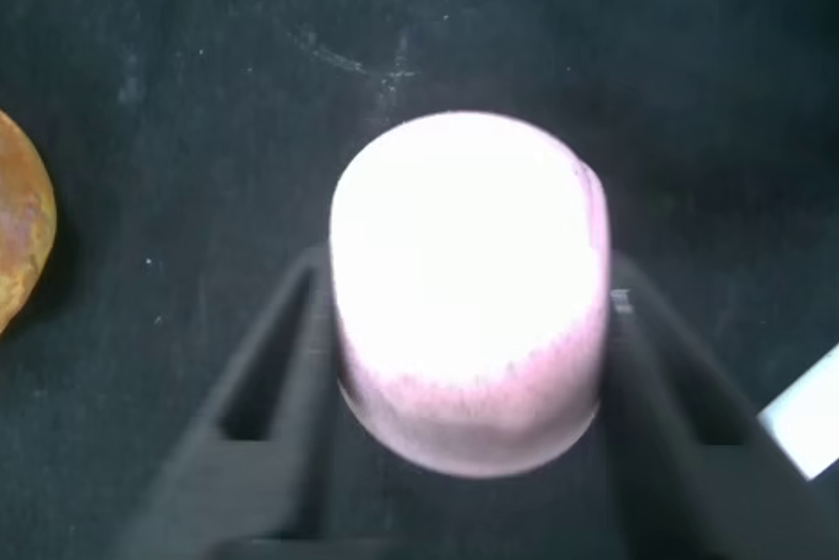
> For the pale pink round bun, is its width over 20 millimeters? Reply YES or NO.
YES
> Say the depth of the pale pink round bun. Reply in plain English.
It's about 91 millimeters away.
